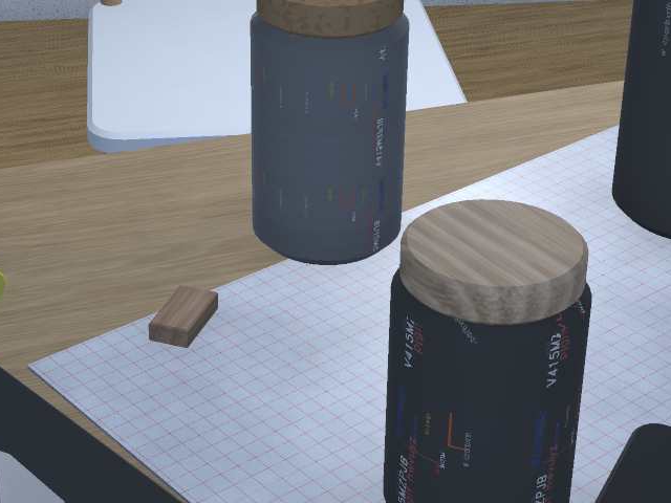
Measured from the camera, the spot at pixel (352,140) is 73.9cm away.
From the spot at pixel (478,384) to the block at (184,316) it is 19.9cm.
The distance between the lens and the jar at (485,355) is 54.8cm.
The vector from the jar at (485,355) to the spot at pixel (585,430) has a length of 13.4cm.
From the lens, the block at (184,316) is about 71.7cm away.
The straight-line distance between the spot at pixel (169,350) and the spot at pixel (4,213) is 15.6cm.
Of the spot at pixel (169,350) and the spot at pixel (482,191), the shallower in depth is the spot at pixel (169,350).
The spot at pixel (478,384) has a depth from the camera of 55.4cm.
